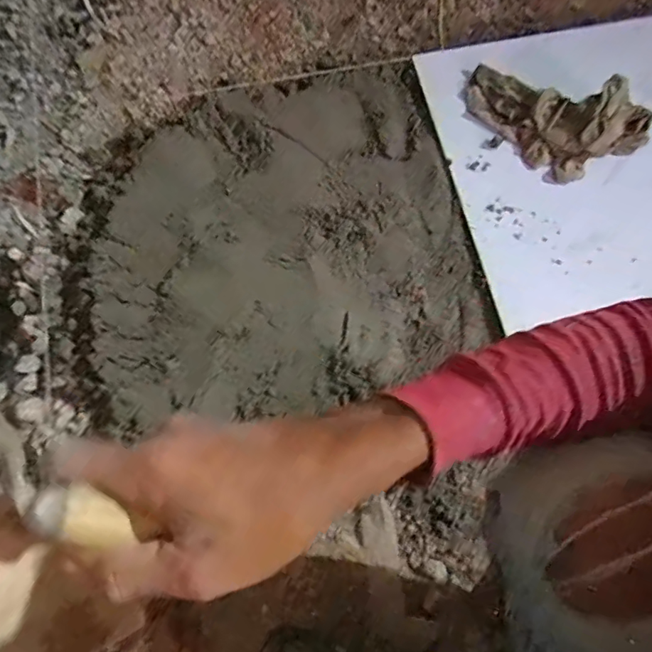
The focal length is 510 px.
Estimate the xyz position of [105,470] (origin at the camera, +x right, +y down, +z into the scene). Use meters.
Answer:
(-0.094, 0.062, 0.219)

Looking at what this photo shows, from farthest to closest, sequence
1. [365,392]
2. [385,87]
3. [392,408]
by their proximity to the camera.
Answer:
1. [385,87]
2. [365,392]
3. [392,408]

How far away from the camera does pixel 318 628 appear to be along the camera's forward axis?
0.624m

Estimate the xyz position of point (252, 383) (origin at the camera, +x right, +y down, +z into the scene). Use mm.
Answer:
(-98, 77, 688)

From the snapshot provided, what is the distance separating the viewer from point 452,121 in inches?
31.99

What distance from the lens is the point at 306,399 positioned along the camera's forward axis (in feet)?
2.238

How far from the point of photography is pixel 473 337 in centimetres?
70.6

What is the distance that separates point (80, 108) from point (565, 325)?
0.904 meters

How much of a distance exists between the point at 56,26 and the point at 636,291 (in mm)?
1077

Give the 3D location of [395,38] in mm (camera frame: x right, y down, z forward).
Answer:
(127, -525, 935)

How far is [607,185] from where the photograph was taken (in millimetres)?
764

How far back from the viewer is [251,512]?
8.67 inches

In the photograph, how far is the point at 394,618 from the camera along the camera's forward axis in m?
0.629

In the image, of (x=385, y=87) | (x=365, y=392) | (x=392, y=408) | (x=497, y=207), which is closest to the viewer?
(x=392, y=408)

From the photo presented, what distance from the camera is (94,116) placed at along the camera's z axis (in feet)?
2.923

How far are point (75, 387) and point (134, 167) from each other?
0.346m

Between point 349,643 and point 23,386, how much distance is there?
22.10 inches

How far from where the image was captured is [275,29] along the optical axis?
0.960m

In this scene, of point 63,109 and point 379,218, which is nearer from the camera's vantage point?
point 379,218

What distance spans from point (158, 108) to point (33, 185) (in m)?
0.244

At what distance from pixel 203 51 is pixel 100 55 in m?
0.183

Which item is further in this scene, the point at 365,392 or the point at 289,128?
the point at 289,128

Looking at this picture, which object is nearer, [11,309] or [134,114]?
[11,309]
